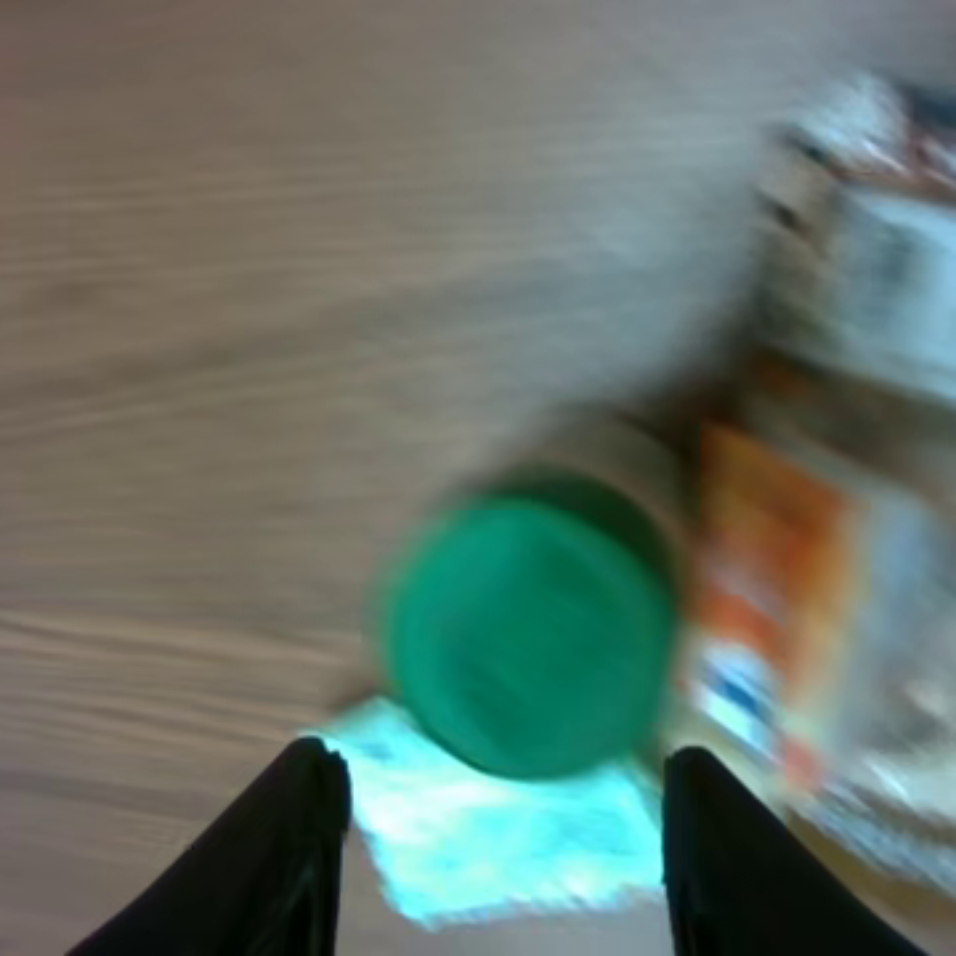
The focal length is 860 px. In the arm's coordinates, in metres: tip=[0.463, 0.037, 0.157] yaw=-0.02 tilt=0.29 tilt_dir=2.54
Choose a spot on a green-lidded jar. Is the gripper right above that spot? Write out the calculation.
Green-lidded jar: pixel (535, 588)
Spot straight below the gripper: (627, 538)
Gap right in the image ≈ -0.018 m
Gap up in the image ≈ -0.010 m
Image right, in the arm's axes = (cos(yaw), sin(yaw)) = (cos(-0.02), sin(-0.02)) = (1.000, -0.020)
Image up, in the arm's axes = (-sin(yaw), cos(yaw)) = (0.020, 1.000)
Move = gap right * image right + gap up * image up = -0.018 * (1.000, -0.020) + (-0.010) * (0.020, 1.000) = (-0.018, -0.010) m
New position = tip + move = (0.463, 0.037) + (-0.018, -0.010) = (0.445, 0.027) m
Distance to move = sqrt((-0.018)^2 + (-0.010)^2) = 0.021 m
Lined up (within 0.02 m)? 0.021 >= 0.02, so no
